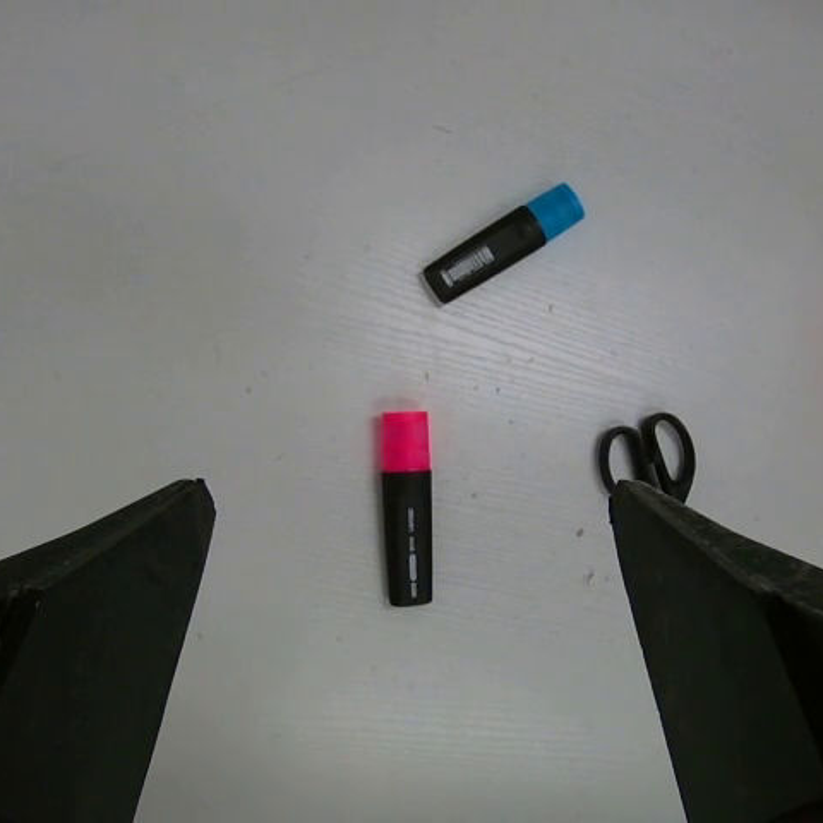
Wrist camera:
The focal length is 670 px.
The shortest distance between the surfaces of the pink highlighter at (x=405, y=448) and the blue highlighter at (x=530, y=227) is 6.4 cm.
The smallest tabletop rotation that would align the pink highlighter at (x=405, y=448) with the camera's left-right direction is 89°.
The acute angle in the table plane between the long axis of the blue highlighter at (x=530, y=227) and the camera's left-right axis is 35°.
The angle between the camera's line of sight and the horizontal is 75°.
